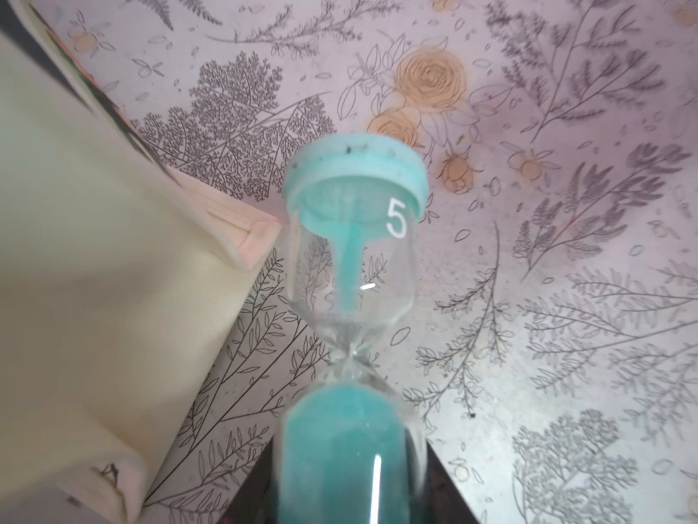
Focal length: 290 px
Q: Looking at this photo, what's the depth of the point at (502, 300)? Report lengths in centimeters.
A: approx. 13.2 centimeters
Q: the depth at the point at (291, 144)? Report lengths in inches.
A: approx. 5.9 inches
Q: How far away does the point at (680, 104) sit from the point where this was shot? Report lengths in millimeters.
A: approx. 153 millimeters
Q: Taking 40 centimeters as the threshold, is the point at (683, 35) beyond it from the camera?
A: no
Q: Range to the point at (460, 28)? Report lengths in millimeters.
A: approx. 165 millimeters
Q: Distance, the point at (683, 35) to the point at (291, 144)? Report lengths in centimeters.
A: approx. 22.0 centimeters
